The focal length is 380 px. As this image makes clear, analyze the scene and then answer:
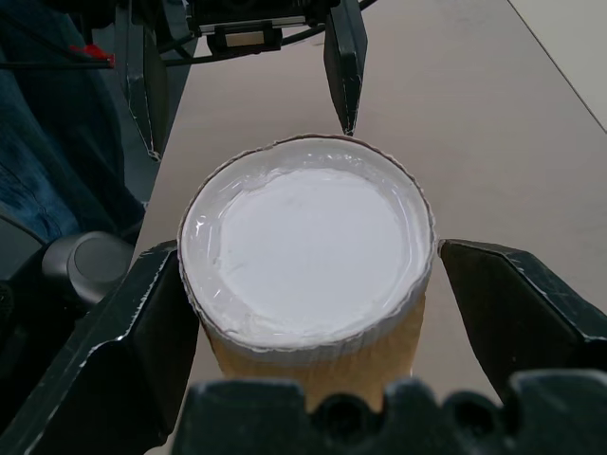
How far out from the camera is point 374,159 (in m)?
0.085

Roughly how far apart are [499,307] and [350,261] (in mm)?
32

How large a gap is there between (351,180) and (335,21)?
9.8cm

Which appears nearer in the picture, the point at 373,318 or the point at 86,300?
the point at 373,318

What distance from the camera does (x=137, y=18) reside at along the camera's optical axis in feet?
0.458

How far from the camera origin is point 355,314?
6.5 centimetres

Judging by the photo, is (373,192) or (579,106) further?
(579,106)

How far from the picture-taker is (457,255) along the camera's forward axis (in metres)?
0.090

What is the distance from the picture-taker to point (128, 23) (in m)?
0.138

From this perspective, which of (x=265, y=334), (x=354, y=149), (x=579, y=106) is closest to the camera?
(x=265, y=334)

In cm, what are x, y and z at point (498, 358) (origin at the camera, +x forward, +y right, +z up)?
(7.5, 4.0, -2.7)

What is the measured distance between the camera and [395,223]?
7.5cm

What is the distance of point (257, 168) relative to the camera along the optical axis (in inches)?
3.41

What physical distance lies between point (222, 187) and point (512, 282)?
0.062 metres

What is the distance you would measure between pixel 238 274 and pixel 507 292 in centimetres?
5.2

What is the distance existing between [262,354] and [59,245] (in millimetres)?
443

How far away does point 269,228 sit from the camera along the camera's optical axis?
0.253 ft

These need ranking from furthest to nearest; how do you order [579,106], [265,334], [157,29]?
1. [579,106]
2. [157,29]
3. [265,334]

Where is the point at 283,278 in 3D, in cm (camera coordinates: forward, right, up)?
(7.0, -0.3, -1.0)

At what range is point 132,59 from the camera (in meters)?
0.133

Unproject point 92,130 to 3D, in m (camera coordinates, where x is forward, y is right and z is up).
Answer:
(0.886, -0.493, 0.230)

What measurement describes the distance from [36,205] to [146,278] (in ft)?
2.781

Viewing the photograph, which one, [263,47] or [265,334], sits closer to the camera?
[265,334]
